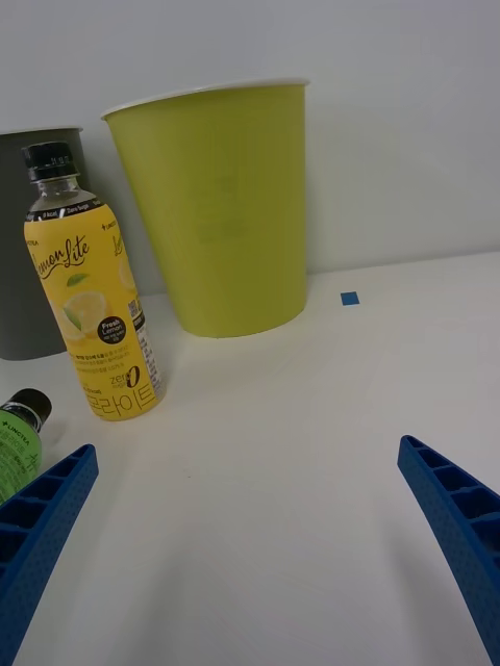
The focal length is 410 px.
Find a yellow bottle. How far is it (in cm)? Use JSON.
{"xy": [78, 253], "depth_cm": 27.1}
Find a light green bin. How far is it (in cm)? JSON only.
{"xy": [221, 198], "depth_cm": 36.3}
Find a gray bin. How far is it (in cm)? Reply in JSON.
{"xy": [26, 323], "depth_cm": 44.1}
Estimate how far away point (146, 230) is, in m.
0.43
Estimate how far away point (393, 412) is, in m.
0.29
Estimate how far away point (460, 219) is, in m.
0.54
